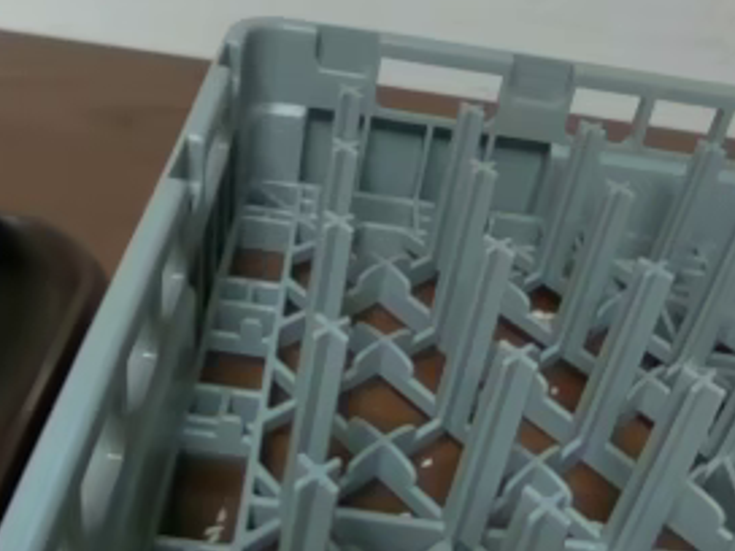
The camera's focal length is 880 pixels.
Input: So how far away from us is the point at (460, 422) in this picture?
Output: 32.8cm
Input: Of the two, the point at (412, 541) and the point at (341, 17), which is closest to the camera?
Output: The point at (412, 541)
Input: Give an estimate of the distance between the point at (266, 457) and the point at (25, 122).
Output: 28.3cm
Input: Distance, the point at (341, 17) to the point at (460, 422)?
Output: 33.7cm
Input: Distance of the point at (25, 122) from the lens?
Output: 48.8cm
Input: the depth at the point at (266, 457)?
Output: 30.8cm
